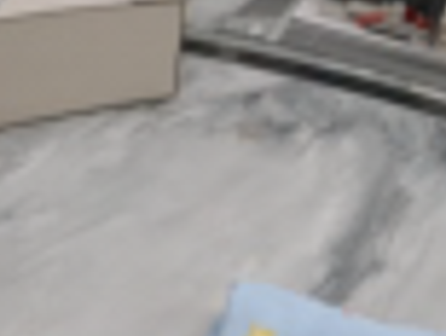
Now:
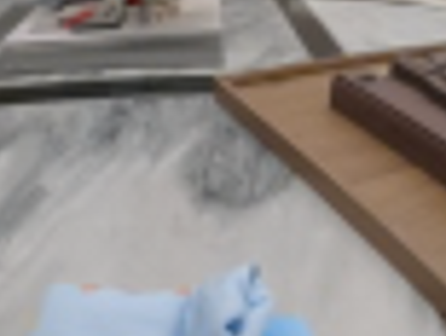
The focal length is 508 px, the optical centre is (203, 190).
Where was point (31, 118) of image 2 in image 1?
[361, 110]
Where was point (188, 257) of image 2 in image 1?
out of view
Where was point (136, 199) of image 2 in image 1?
out of view
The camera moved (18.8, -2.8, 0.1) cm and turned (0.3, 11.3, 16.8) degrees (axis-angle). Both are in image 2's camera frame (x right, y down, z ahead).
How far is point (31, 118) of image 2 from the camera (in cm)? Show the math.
Same point in image 1: (361, 110)
Lens distortion: too large to triangulate
Depth ≈ 45.3 cm
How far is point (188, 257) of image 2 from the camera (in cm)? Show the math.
Same point in image 1: out of view, so can't triangulate
Depth ≈ 30.5 cm
